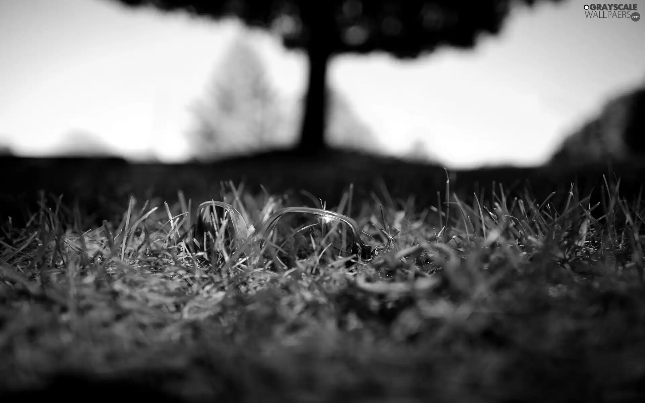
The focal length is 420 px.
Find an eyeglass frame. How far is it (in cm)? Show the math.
Location: (273, 219)
Edge pixels: (197, 213), (374, 248)
Size in pixels = √((374 − 197)² + (248 − 213)²) = 180 px
Physical size ≈ 12.6 cm
Distance from the camera = focal length × physical size ÷ size in pixels = 420 × 12.6 ÷ 180 = 29.4 cm
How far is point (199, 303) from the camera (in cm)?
23.4
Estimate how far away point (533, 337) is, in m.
0.180
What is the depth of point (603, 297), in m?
0.209
